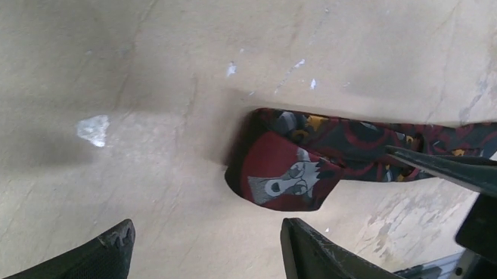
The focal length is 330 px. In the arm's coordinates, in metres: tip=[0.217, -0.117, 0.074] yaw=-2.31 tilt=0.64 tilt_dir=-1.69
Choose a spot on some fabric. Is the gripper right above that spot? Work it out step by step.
Fabric: at (302, 151)
Going straight down, the gripper lands at: (161, 168)
Error right in the image ≈ 0.069 m
Error up in the image ≈ 0.014 m
Image right, in the arm's axes = (cos(yaw), sin(yaw)) = (cos(-2.31), sin(-2.31)) = (-0.674, -0.739)
Image up, in the arm's axes = (-sin(yaw), cos(yaw)) = (0.739, -0.674)
Move = error right × image right + error up × image up = 0.069 × (-0.674, -0.739) + 0.014 × (0.739, -0.674) = (-0.036, -0.060) m
Goal = tip + move = (0.217, -0.117) + (-0.036, -0.060) = (0.181, -0.177) m
Distance to move = √((-0.036)² + (-0.060)²) = 0.070 m
Lined up (within 0.02 m)? 0.070 ≥ 0.02, so no
